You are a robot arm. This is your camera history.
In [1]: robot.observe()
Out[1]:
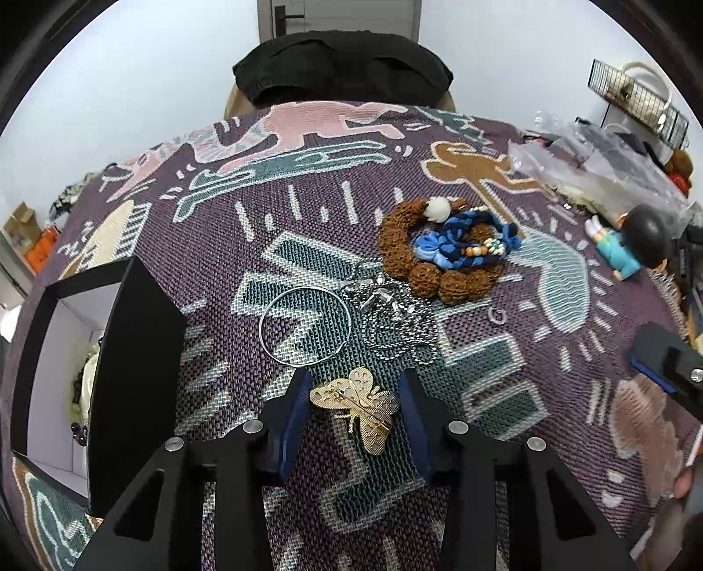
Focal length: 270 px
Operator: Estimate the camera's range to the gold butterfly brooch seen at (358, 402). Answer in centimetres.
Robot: 11.7 cm.
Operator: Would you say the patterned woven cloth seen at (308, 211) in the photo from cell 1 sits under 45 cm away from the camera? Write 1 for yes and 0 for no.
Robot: 1
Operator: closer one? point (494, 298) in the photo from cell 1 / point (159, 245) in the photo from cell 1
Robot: Point (494, 298) in the photo from cell 1.
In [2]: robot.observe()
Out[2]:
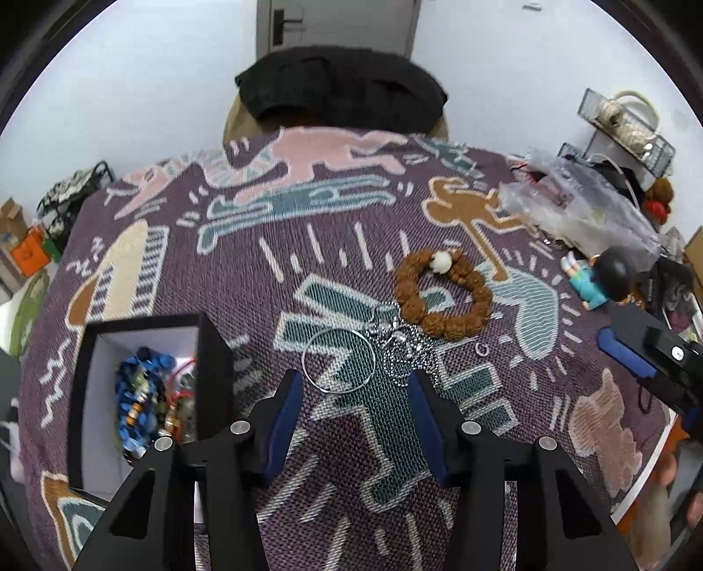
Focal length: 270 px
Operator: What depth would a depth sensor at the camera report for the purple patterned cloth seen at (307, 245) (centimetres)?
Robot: 24.6 cm.
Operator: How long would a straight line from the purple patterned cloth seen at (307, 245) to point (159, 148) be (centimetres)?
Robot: 150.7 cm.
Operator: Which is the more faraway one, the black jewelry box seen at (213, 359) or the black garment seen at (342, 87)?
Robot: The black garment.
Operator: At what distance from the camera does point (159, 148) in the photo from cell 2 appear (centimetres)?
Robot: 100.8 cm.
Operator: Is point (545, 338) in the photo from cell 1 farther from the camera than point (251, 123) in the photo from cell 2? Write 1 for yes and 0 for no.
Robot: 0
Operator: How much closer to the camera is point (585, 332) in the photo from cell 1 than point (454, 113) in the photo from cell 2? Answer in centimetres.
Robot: 85.0 cm.
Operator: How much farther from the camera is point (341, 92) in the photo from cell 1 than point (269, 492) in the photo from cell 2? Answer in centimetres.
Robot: 30.9 cm.
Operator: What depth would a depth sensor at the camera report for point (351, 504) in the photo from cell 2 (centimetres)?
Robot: 13.3 cm.
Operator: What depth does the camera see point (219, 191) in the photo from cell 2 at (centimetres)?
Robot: 28.9 cm.
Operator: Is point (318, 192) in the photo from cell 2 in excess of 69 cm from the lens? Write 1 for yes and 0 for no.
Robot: 0
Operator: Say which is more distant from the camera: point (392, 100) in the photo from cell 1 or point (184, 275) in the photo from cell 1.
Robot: Point (392, 100) in the photo from cell 1.
